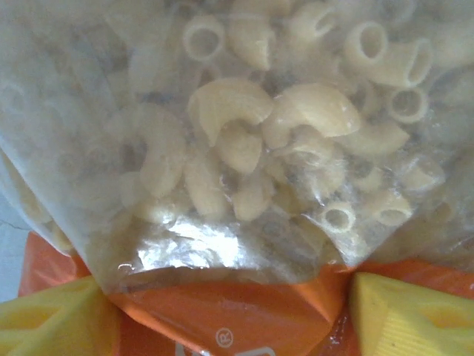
**How far does the orange bag near x=223, y=319 sit from the gripper fingertips (cm)? Tell me briefly.**
2.3 centimeters from the fingertips.

